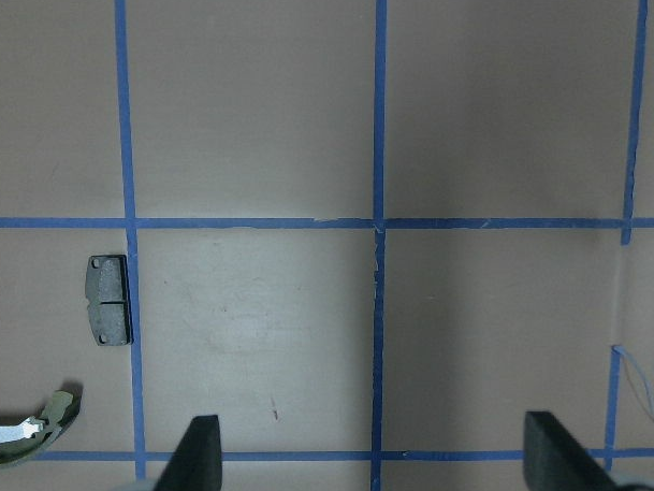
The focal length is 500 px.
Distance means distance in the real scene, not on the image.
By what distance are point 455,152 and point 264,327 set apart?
9.94 inches

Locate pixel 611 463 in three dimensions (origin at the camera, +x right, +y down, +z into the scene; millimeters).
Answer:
(296, 227, 514)

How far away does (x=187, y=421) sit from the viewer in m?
0.51

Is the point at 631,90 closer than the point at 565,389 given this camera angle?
Yes

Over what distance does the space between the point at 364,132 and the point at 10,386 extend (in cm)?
43.3

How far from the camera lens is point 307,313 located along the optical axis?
19.43 inches

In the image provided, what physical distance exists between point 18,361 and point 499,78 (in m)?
0.55

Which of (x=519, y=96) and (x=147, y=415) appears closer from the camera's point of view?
(x=519, y=96)

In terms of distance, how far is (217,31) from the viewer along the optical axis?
0.46 m

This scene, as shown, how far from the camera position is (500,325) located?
0.50 m

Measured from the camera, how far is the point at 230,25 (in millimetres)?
461

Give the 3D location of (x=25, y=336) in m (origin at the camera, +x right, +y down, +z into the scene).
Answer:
(-0.299, 0.091, 0.495)

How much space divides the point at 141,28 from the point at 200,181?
0.488 feet

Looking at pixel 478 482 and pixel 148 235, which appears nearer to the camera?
pixel 148 235

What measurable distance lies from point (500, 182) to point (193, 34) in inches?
12.63

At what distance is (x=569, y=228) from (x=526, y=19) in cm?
20.1

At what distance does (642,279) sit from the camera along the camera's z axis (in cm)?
49.1

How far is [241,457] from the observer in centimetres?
51.1

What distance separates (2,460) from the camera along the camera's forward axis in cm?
48.3

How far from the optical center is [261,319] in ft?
1.62

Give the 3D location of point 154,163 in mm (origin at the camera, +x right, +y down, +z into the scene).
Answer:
(-165, -78, 476)
